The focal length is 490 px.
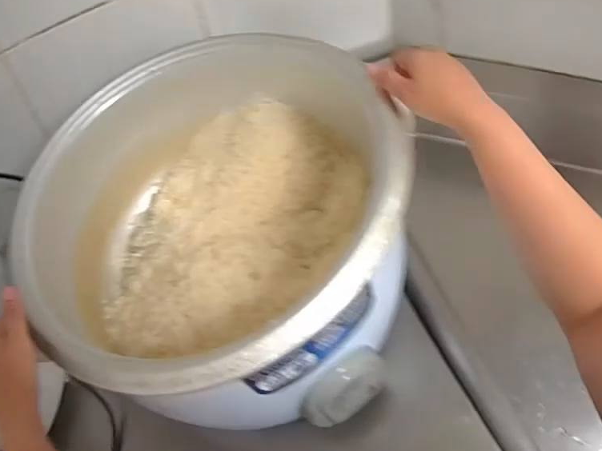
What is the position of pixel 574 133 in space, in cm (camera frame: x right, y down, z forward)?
(67.8, -22.2, 107.6)

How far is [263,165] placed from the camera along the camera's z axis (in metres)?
0.608

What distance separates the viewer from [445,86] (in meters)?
0.403

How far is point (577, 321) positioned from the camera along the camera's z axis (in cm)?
33.6

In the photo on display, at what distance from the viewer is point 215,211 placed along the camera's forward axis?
1.953ft

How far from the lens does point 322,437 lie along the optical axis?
2.103ft

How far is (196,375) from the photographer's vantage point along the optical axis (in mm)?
344

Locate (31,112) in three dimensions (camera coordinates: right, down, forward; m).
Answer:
(-0.435, -0.155, 0.675)

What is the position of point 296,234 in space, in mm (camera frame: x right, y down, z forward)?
(-5, 11, 578)

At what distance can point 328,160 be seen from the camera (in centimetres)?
62.4

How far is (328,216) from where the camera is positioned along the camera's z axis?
0.590 meters

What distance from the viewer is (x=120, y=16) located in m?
0.612
